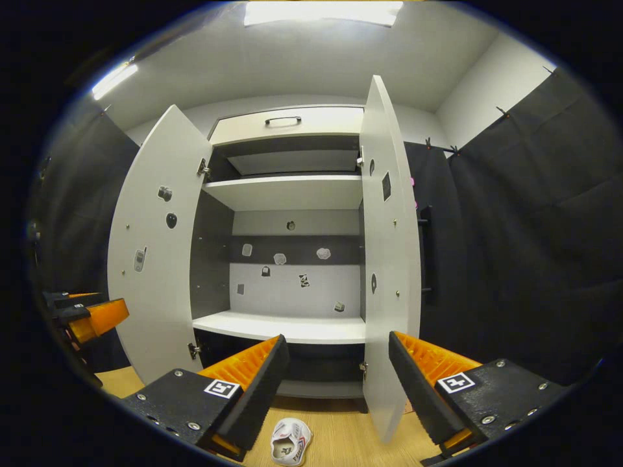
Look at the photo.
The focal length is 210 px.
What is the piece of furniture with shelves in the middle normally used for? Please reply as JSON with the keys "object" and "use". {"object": "cabinet", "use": "storing things on shelves behind doors"}
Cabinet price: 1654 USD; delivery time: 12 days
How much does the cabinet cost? 1654 USD
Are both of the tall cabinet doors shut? No, both of the tall doors are standing open.
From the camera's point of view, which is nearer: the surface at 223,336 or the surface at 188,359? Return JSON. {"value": "surface at 188,359"}
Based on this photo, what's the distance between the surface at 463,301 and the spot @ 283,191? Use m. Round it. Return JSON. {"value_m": 0.98}
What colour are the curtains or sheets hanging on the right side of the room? The hanging sheets on the right are black.
